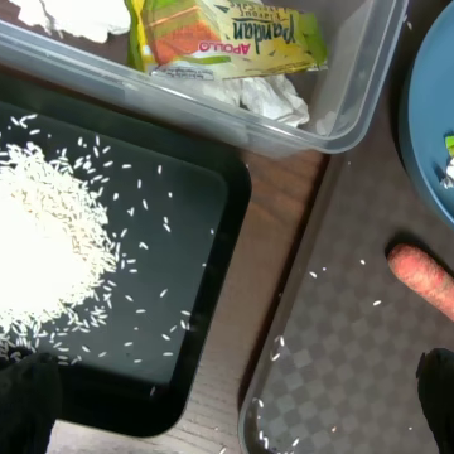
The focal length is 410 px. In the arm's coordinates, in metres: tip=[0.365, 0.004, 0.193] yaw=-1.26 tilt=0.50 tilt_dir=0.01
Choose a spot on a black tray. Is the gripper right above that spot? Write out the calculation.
Black tray: pixel (125, 396)
Where the gripper would land: (190, 281)
Gap right in the picture ≈ -0.044 m
Gap up in the picture ≈ -0.080 m
Picture right, in the arm's axes = (cos(yaw), sin(yaw)) = (cos(-1.26), sin(-1.26)) = (0.306, -0.952)
Picture up, in the arm's axes = (-sin(yaw), cos(yaw)) = (0.952, 0.306)
Move = gap right × picture right + gap up × picture up = -0.044 × (0.306, -0.952) + (-0.080) × (0.952, 0.306) = (-0.090, 0.017) m
New position = tip + move = (0.365, 0.004) + (-0.090, 0.017) = (0.275, 0.021) m
Distance to move = √((-0.090)² + 0.017²) = 0.092 m
Lined up (within 0.02 m)? 0.092 ≥ 0.02, so no
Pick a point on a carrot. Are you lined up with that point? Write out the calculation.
Carrot: pixel (416, 270)
Where the gripper would land: (190, 281)
Gap right in the picture ≈ 0.158 m
Gap up in the picture ≈ 0.009 m
Picture right, in the arm's axes = (cos(yaw), sin(yaw)) = (cos(-1.26), sin(-1.26)) = (0.306, -0.952)
Picture up, in the arm's axes = (-sin(yaw), cos(yaw)) = (0.952, 0.306)
Move = gap right × picture right + gap up × picture up = 0.158 × (0.306, -0.952) + 0.009 × (0.952, 0.306) = (0.057, -0.148) m
New position = tip + move = (0.365, 0.004) + (0.057, -0.148) = (0.422, -0.144) m
Distance to move = √(0.057² + (-0.148)²) = 0.159 m
Lined up (within 0.02 m)? 0.159 ≥ 0.02, so no
